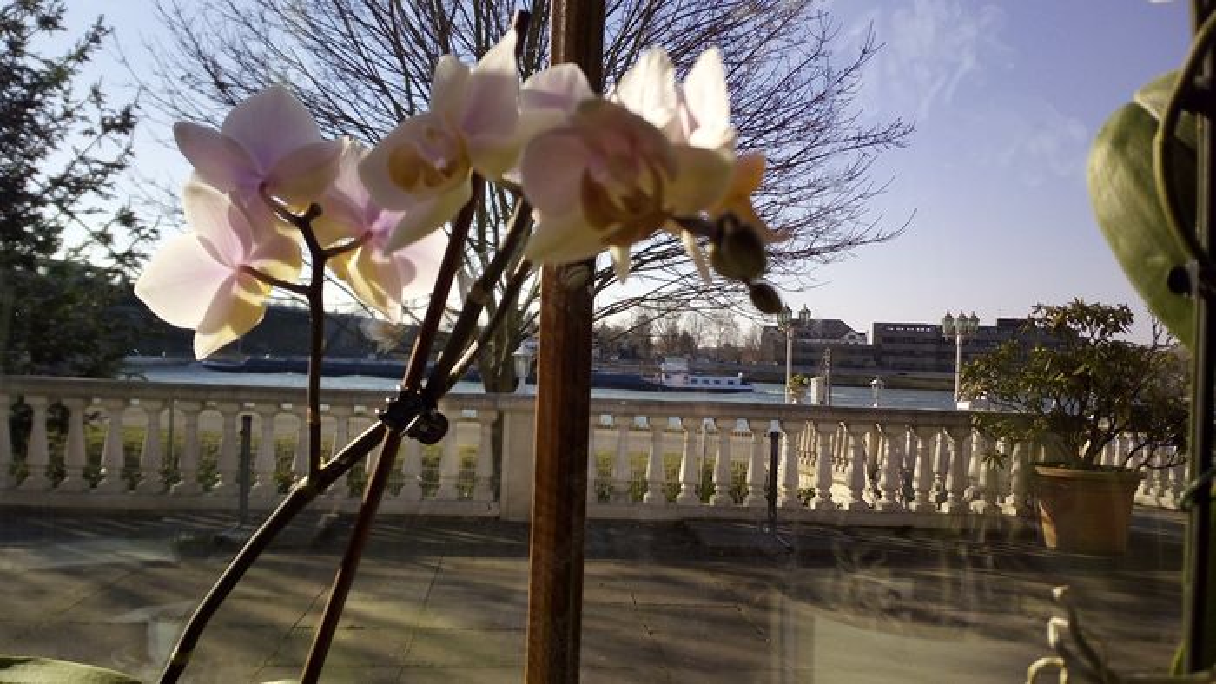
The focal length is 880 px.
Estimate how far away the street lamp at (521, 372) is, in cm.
344.7
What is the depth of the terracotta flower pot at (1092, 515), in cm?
274.2
